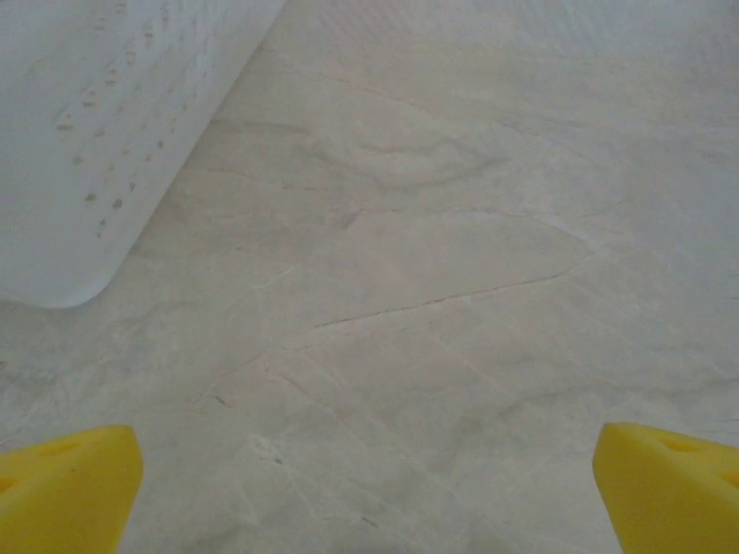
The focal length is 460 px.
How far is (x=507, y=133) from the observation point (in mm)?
228

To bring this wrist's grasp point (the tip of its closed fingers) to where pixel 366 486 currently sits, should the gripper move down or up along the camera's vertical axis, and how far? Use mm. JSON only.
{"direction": "down", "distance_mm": 26}

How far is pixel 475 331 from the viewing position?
0.535ft

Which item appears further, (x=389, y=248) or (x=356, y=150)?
(x=356, y=150)

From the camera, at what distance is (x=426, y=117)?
9.19 inches

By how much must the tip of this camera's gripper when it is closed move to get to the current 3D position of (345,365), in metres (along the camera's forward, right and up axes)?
(0.062, -0.007, 0.006)

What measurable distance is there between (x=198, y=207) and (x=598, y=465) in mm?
170

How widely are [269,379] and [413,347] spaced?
0.050 m

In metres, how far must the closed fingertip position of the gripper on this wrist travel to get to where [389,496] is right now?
0.048

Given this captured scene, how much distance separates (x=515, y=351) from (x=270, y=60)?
0.209 m

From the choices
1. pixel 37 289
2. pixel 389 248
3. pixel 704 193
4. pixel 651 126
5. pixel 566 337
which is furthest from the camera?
pixel 651 126

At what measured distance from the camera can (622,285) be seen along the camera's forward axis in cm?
17.7

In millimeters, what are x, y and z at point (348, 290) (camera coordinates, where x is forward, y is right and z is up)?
(172, -6, -4)

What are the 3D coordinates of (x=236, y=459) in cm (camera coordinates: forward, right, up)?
(13.6, -3.8, -5.5)

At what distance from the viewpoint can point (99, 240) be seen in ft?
0.452

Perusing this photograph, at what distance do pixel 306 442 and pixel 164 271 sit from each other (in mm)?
86

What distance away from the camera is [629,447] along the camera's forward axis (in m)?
0.083

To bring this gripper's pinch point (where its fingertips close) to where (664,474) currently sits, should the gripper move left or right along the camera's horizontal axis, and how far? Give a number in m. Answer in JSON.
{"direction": "right", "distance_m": 0.049}

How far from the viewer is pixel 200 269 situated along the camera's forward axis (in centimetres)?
17.4

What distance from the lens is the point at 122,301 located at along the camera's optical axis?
0.541 feet

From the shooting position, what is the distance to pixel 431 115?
234 mm

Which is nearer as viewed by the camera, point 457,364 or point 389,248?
point 457,364

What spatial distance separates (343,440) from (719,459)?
0.311ft

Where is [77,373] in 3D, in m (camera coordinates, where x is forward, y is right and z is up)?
(0.149, -0.095, -0.032)

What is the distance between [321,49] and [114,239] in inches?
7.10

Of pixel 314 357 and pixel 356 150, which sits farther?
pixel 356 150

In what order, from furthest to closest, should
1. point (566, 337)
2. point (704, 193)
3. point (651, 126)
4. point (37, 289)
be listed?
point (651, 126), point (704, 193), point (566, 337), point (37, 289)
